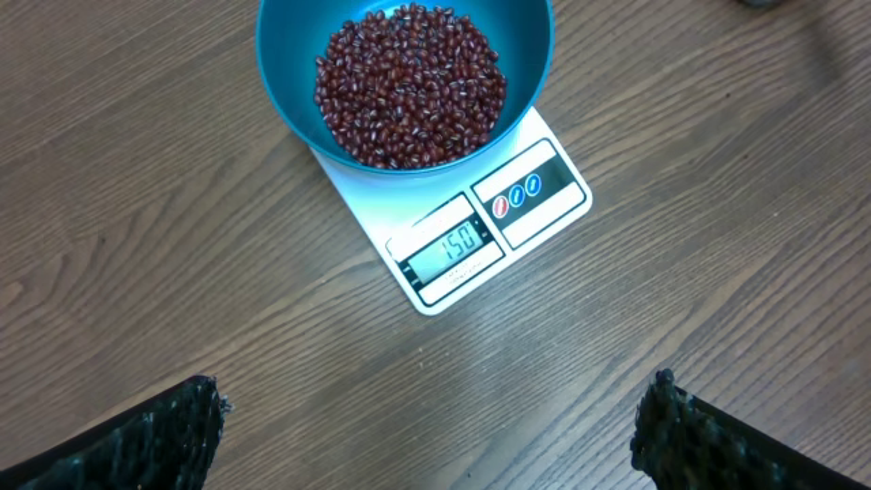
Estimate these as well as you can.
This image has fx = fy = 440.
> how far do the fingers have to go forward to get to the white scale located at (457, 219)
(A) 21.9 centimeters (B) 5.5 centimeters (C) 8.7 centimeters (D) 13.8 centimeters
(A)
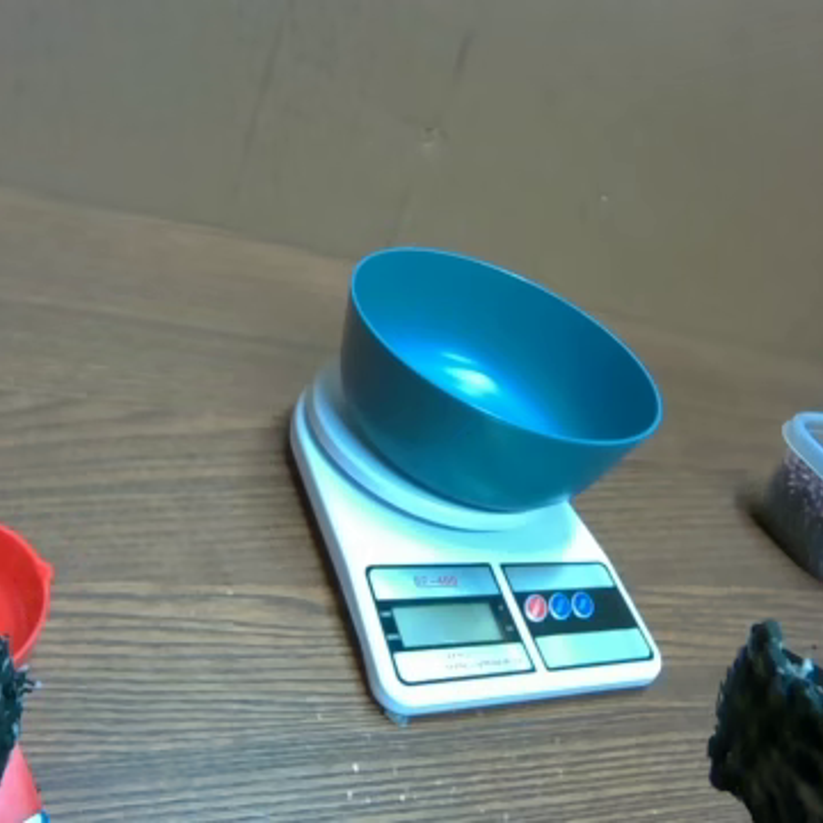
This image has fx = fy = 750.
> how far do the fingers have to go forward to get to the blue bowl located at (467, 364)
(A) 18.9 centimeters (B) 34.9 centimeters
(B)
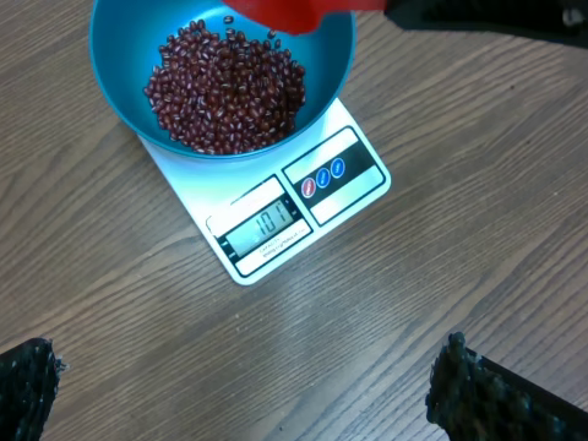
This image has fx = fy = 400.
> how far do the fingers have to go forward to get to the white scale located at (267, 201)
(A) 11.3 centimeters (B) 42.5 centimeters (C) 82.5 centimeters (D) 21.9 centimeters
(D)
